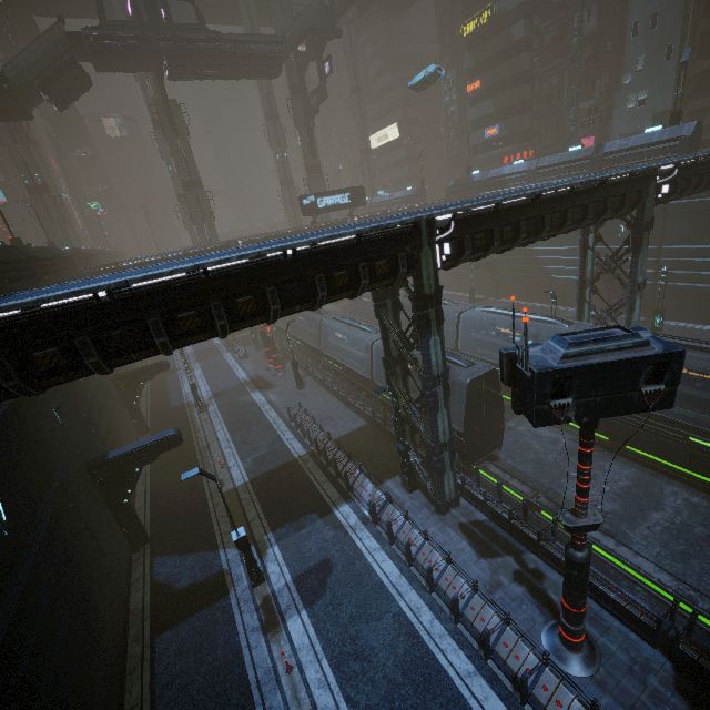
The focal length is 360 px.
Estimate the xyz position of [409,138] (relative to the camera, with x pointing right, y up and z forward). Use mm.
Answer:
(9968, 39367, 64438)

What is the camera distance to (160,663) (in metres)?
11.7

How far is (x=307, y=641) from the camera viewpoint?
1156cm

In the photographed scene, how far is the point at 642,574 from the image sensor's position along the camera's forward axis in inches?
474

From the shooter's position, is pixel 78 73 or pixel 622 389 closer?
pixel 622 389

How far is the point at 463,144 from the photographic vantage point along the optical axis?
53.7 m

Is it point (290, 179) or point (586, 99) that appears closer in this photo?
point (586, 99)

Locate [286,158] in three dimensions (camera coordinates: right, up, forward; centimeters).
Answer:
(-1068, 3082, 5556)

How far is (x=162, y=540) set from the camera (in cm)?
1666

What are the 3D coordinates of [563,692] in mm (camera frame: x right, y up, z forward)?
(5182, -8415, 8844)

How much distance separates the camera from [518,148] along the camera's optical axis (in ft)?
146

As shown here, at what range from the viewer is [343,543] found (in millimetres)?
14797

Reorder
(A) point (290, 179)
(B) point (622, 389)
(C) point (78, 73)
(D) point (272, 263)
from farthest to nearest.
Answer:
(A) point (290, 179) > (C) point (78, 73) > (D) point (272, 263) > (B) point (622, 389)

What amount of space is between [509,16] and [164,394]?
183 feet

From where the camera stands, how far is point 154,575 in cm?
1498

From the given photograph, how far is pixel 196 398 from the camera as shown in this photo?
2786cm

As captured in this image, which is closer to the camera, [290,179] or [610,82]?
[610,82]

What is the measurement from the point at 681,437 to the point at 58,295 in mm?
21253

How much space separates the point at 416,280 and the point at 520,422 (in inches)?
581

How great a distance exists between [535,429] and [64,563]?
863 inches

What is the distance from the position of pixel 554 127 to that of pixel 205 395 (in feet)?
164

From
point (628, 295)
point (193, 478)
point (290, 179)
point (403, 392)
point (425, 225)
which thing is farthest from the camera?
point (290, 179)

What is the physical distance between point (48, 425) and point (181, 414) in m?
15.9
